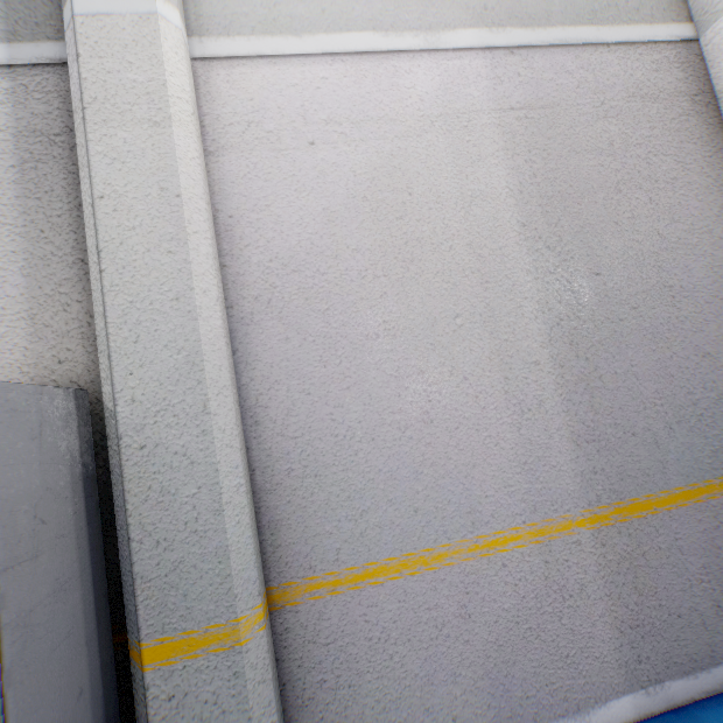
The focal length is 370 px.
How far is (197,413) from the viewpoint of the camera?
167 cm

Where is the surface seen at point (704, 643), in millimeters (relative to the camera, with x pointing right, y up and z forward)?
(1917, -1573, 2080)

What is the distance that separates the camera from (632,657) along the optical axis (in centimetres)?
202

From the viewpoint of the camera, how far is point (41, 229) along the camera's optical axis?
1.91 metres

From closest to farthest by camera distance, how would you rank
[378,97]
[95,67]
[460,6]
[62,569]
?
[62,569] < [95,67] < [378,97] < [460,6]

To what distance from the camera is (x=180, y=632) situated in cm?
155

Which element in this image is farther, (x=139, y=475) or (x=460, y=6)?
(x=460, y=6)

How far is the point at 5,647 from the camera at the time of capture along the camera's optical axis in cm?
115

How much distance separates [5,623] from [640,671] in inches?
114

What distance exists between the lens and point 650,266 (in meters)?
2.35

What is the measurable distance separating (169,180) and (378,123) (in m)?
1.25

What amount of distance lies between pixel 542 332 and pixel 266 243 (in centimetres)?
167

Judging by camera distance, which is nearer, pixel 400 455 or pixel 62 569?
pixel 62 569

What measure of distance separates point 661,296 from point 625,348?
437 mm

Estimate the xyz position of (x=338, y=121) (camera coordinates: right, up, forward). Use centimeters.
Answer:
(-14, 141, 221)

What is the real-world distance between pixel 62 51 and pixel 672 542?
14.3 ft

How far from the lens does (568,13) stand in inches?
99.6

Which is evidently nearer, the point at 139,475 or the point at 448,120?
the point at 139,475

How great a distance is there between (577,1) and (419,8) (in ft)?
3.74

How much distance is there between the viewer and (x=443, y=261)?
2176 millimetres

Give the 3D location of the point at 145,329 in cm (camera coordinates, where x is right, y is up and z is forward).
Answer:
(-98, 15, 169)

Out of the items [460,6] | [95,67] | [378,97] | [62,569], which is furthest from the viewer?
[460,6]

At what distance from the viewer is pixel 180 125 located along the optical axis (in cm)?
187
